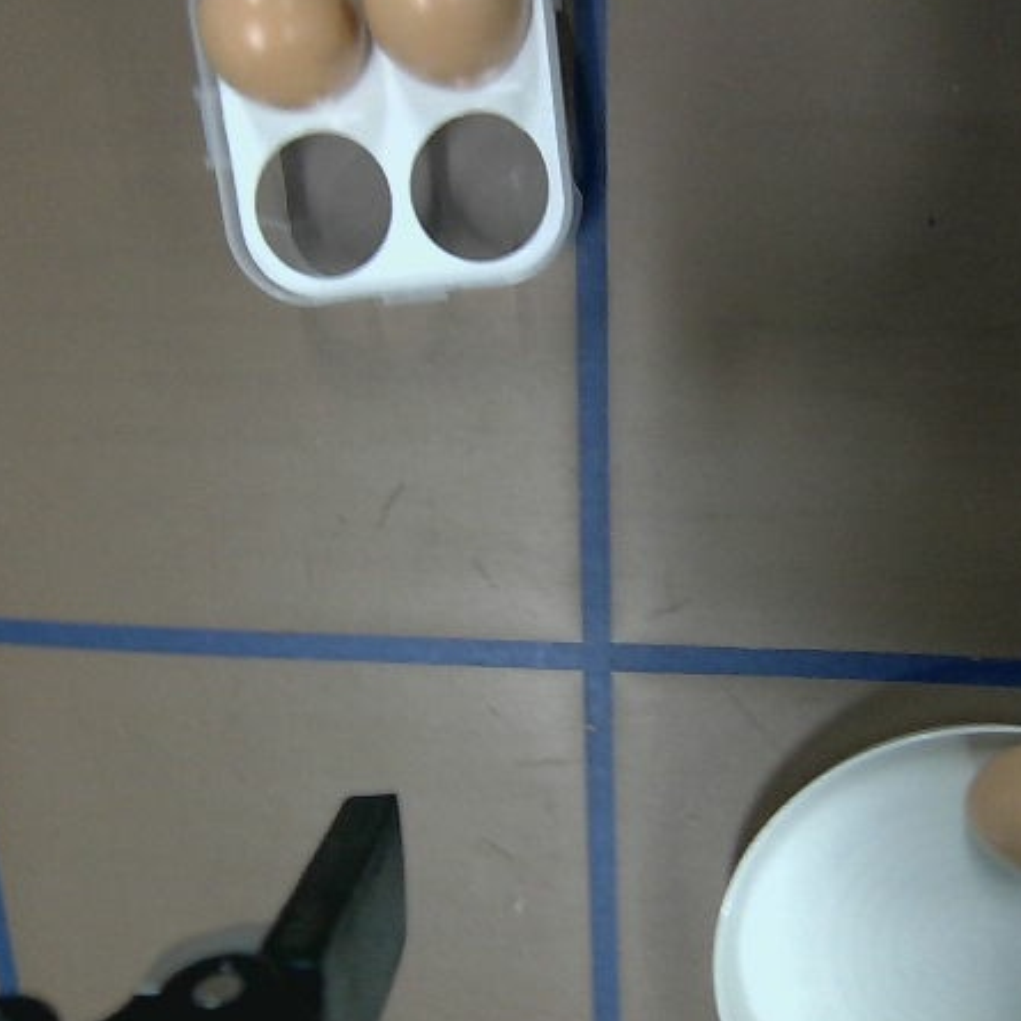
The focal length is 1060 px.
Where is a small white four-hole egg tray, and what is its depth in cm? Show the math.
Pixel: (388, 111)
Endpoints: (205, 125), (561, 88)
Span in pixels = √((561 − 205)² + (125 − 88)²) = 358 px
Physical span ≈ 10.4 cm
Distance = focal length × physical span / span in pixels = 1060 × 10.4 / 358 = 30.8 cm
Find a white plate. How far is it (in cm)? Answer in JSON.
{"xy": [868, 914], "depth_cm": 36.2}
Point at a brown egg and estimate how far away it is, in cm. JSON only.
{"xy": [1019, 785], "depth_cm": 31.8}
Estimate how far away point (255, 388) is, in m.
0.35
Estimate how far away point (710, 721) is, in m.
0.36
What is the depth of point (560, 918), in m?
0.38
